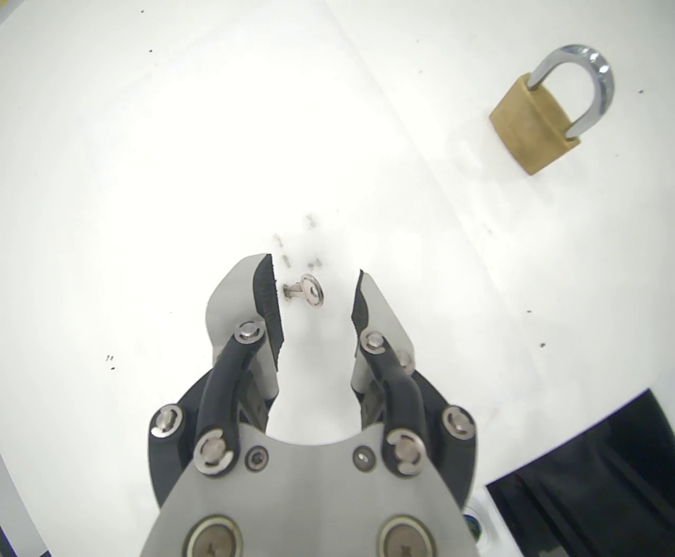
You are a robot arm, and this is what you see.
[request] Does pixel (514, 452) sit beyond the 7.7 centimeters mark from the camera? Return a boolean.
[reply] True
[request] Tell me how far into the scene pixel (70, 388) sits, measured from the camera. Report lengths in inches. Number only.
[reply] 7.3
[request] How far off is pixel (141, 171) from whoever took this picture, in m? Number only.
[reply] 0.185
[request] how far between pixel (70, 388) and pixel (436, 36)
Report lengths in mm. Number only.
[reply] 374
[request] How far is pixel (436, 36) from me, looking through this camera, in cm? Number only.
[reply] 15.8
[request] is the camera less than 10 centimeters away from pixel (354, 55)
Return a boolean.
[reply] False
